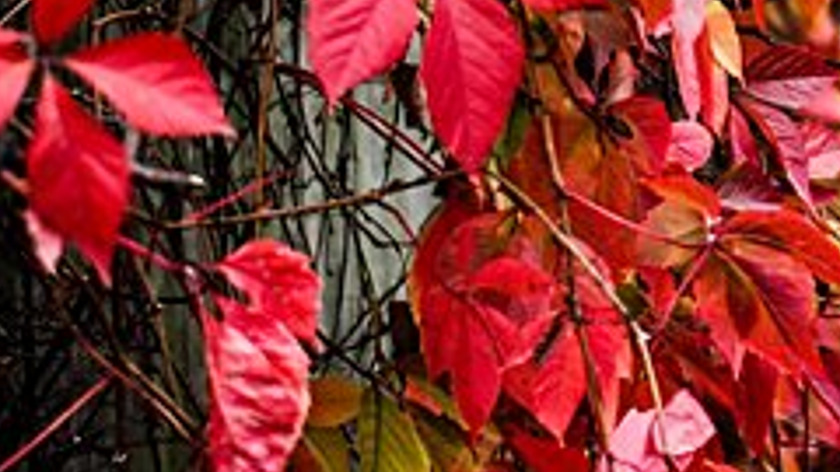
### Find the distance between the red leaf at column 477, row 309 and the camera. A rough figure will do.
Around 41 in

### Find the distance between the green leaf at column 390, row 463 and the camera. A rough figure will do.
Around 44 in

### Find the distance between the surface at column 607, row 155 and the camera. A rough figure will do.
Around 42 in

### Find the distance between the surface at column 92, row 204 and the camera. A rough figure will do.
Around 33 in

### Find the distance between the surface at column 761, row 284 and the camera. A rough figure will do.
Around 42 in

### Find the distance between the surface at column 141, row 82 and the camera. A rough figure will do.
Around 34 in

